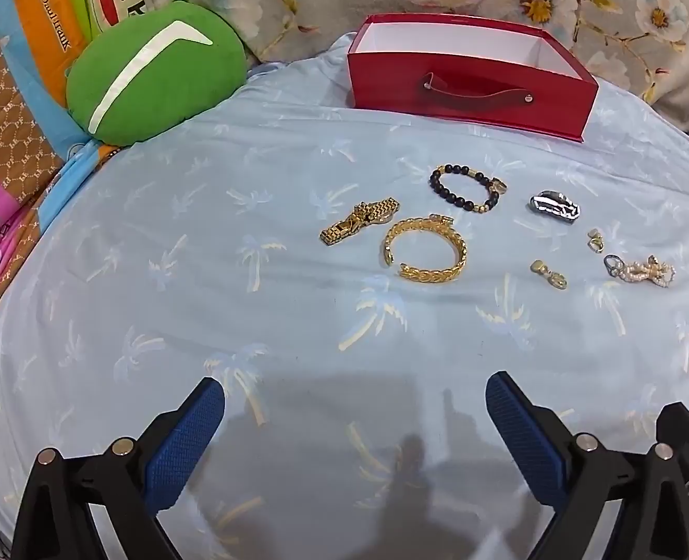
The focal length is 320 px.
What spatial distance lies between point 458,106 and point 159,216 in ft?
1.180

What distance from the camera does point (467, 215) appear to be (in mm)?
248

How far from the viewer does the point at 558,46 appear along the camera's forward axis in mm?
331

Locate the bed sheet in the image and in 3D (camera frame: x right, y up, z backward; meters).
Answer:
[196, 309], at (-0.107, -0.021, -0.214)

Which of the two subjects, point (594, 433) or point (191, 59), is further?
point (191, 59)

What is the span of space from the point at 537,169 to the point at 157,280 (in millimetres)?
384

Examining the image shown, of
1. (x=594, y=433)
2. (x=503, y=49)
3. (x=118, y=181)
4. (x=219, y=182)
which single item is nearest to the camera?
(x=594, y=433)

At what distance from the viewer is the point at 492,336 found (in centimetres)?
17.9

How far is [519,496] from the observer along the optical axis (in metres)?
0.119

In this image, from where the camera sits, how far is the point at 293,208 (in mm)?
272

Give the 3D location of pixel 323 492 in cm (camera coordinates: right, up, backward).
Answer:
(-1.1, -10.7, -13.6)

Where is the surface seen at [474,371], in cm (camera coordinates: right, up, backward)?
(7.4, -5.2, -16.7)

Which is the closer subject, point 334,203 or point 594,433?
point 594,433

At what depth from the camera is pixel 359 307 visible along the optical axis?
0.202m

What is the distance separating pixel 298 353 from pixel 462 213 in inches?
6.73

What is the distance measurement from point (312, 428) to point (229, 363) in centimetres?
6.7

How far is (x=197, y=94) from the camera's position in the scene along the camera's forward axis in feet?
1.530

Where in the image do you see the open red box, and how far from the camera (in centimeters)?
[467,75], 30.9 centimeters

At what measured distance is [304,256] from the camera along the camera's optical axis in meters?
0.235
